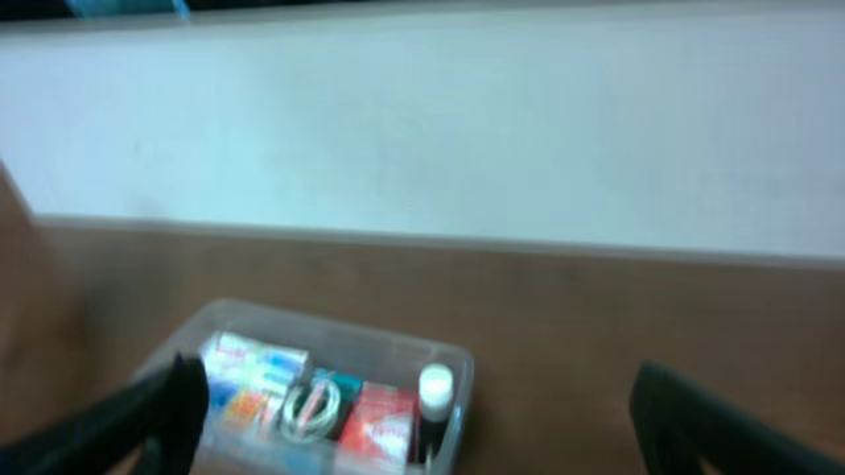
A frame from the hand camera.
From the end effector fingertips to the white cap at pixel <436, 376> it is 290 mm.
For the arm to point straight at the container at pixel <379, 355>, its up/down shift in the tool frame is 239 mm down.
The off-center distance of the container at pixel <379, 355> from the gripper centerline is 44 mm left.
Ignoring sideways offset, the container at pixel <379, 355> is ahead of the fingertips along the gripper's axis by 295 mm.
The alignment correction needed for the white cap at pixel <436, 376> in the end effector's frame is 14 mm right and 194 mm down.
